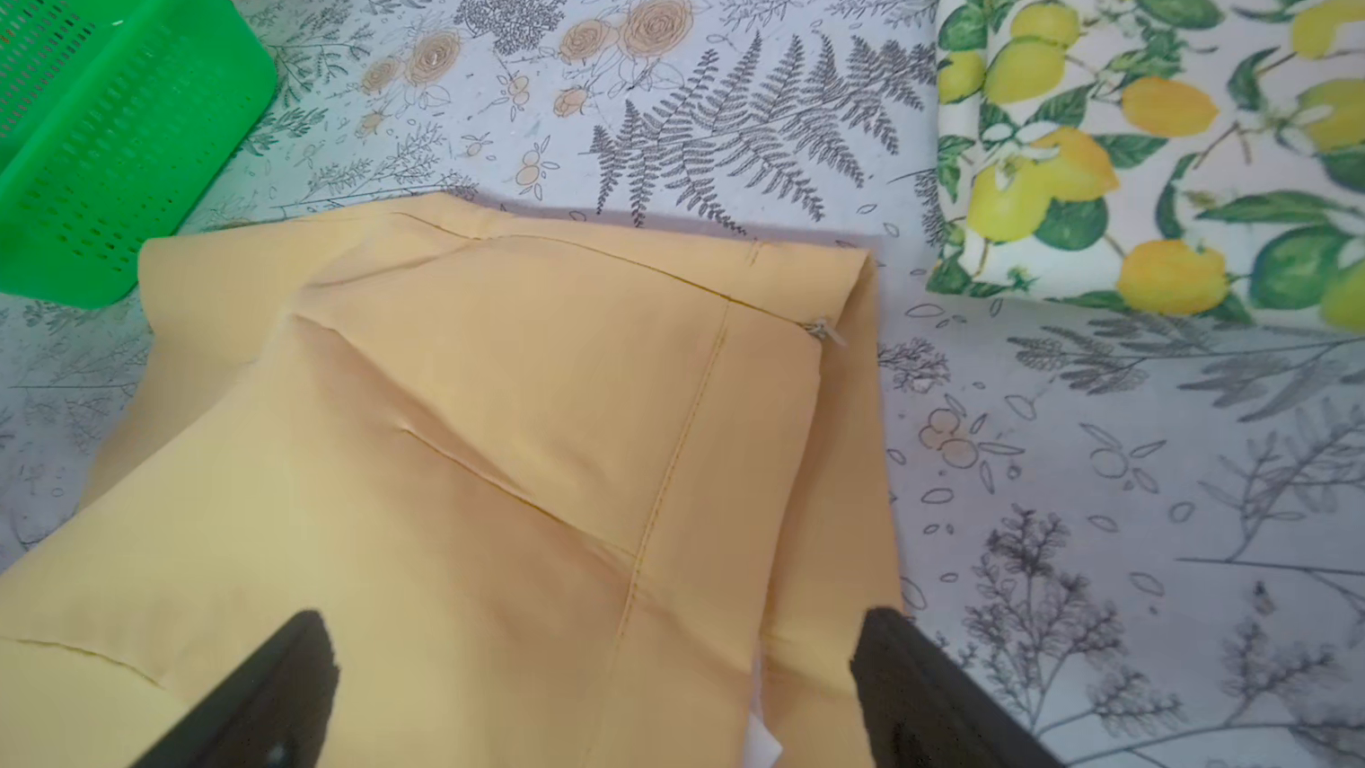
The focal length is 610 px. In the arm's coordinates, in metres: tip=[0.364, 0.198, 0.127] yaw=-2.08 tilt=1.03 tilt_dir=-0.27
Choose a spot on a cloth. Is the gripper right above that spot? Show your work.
Cloth: pixel (1201, 150)
Going straight down, the gripper lands at: (723, 665)
Error right in the image ≈ 0.152 m
Error up in the image ≈ 0.120 m
Image right, in the arm's axes = (cos(yaw), sin(yaw)) = (cos(-2.08), sin(-2.08)) = (-0.487, -0.873)
Image up, in the arm's axes = (-sin(yaw), cos(yaw)) = (0.873, -0.487)
Move = error right × image right + error up × image up = 0.152 × (-0.487, -0.873) + 0.120 × (0.873, -0.487) = (0.031, -0.191) m
Goal = tip + move = (0.364, 0.198) + (0.031, -0.191) = (0.395, 0.007) m
Length of the move = √(0.031² + (-0.191)²) = 0.193 m
Lined up (within 0.02 m)? 0.193 ≥ 0.02, so no
